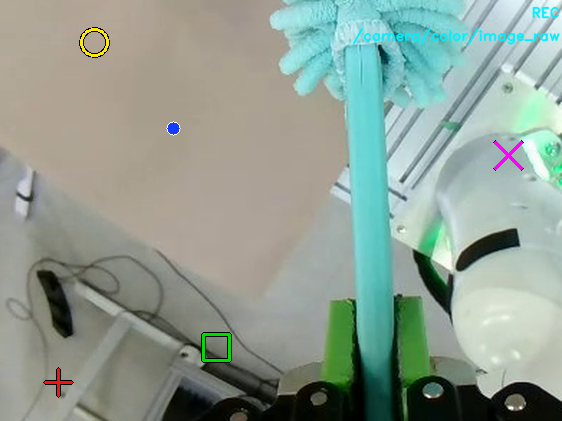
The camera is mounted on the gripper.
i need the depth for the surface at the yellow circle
17 inches
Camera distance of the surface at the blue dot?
18 inches
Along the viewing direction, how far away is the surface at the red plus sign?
96 inches
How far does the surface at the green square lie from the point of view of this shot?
76 inches
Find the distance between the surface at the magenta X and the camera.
19 inches
